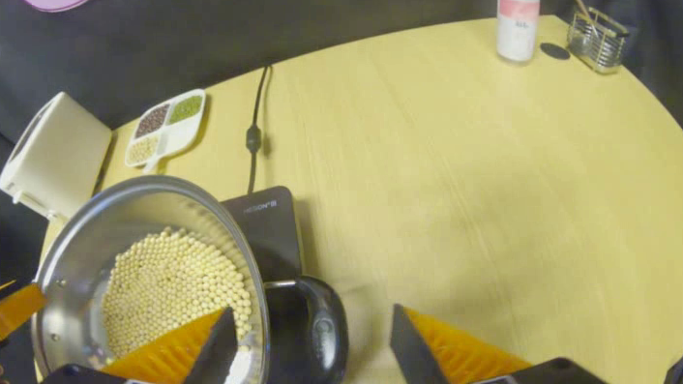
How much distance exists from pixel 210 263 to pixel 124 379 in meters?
0.17

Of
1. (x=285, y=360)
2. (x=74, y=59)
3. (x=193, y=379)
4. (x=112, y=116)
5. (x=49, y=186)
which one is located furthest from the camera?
(x=112, y=116)

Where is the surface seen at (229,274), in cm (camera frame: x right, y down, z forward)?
(-8.6, 7.3, 22.4)

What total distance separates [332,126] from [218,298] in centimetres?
27.0

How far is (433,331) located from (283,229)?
16.1 centimetres

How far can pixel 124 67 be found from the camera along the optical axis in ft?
1.32

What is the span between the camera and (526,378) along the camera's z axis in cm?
6.9

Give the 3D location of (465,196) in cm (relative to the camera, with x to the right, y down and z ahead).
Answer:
(12.6, 0.6, 29.6)

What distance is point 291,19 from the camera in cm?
42.5

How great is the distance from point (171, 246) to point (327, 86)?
0.33 m

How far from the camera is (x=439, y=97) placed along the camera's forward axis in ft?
1.24

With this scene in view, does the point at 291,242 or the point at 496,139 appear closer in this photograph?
the point at 291,242

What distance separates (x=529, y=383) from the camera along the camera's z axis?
6.6 centimetres

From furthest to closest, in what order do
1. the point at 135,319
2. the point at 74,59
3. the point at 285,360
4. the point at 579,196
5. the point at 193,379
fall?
the point at 74,59
the point at 579,196
the point at 135,319
the point at 285,360
the point at 193,379

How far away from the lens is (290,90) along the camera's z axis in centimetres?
45.0

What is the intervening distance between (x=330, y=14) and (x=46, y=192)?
540 millimetres

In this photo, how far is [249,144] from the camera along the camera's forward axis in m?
0.35

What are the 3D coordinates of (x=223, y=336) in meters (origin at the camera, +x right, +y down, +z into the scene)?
(-0.052, 0.075, 0.121)

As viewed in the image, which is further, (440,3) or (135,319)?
(440,3)

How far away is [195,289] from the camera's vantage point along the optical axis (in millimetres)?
223

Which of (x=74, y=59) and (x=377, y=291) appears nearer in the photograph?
(x=377, y=291)

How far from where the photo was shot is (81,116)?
1.260 feet

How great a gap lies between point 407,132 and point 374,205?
11.5 centimetres
